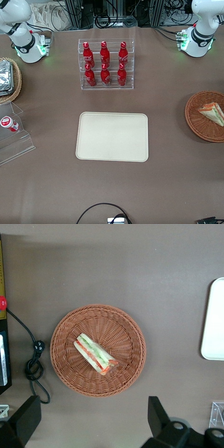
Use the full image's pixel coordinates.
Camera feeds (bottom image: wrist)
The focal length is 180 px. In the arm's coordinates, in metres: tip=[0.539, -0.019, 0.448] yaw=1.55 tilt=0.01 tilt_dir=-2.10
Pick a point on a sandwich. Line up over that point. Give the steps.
Sandwich: at (95, 354)
Where the gripper would land: (106, 335)
Error right in the image ≈ -0.030 m
Error up in the image ≈ -0.043 m
Image right, in the arm's axes = (cos(yaw), sin(yaw)) = (cos(1.55), sin(1.55)) = (0.021, 1.000)
Image up, in the arm's axes = (-sin(yaw), cos(yaw)) = (-1.000, 0.021)
Move = error right × image right + error up × image up = -0.030 × (0.021, 1.000) + (-0.043) × (-1.000, 0.021) = (0.042, -0.031) m
New position = tip + move = (0.539, -0.019) + (0.042, -0.031) = (0.581, -0.050) m
Length of the move = √(0.042² + (-0.031)²) = 0.052 m
Lined up before moving (within 0.02 m)? 0.052 ≥ 0.02, so no
